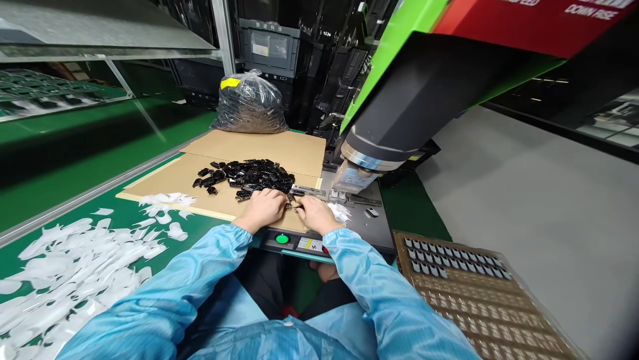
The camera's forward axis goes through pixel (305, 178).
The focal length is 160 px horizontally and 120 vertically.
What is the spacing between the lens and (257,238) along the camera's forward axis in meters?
0.484

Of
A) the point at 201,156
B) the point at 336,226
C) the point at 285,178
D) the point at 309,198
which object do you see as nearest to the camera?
the point at 336,226

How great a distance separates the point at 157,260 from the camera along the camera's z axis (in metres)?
0.348

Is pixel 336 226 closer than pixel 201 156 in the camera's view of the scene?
Yes

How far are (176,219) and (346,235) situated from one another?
1.458 feet

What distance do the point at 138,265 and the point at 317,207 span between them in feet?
1.369

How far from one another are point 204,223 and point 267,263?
0.840 ft

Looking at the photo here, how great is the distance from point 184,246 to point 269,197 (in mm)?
250

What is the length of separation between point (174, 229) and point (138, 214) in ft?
0.405

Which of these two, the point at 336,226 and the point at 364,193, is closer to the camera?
the point at 336,226

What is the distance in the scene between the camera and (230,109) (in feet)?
2.357

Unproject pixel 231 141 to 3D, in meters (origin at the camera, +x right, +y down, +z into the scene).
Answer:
(-0.351, -0.236, 0.761)

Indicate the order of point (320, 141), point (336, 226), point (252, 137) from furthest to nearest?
point (320, 141) > point (252, 137) > point (336, 226)

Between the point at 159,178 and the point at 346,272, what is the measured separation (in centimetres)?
64.4

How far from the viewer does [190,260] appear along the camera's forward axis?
0.920ft

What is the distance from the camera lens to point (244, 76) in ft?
2.158

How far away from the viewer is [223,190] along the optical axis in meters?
0.525

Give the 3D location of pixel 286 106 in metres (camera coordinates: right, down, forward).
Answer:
(-0.155, -0.805, 1.336)

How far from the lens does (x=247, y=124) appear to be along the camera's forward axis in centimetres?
77.3

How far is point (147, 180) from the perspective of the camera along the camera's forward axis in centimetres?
50.4

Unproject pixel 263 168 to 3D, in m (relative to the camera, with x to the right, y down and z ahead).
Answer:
(-0.160, -0.053, 0.612)

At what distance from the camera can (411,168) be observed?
179.6 cm

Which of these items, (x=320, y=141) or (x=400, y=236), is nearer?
(x=400, y=236)
